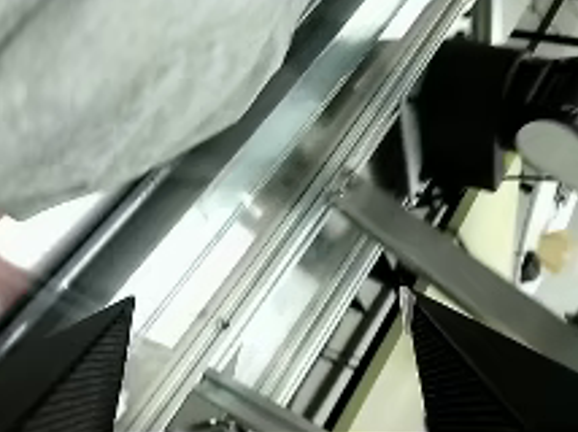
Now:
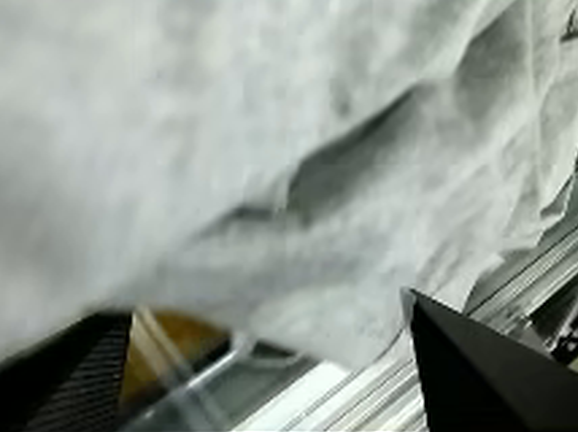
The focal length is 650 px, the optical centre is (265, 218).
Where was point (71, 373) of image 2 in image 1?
on the gripper
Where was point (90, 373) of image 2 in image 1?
on the gripper
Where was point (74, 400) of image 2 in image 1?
on the gripper
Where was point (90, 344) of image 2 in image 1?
on the gripper
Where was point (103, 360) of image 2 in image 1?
on the gripper
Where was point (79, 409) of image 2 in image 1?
on the gripper
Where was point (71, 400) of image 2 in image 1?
on the gripper
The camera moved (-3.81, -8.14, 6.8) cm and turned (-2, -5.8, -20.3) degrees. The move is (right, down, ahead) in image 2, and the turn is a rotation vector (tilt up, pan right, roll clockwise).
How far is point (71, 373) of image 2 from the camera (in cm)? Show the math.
Same point in image 1: it moves with the camera, so can't triangulate
Depth: about 11.9 cm
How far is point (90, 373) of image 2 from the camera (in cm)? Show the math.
Same point in image 1: it moves with the camera, so can't triangulate
Depth: about 12.3 cm
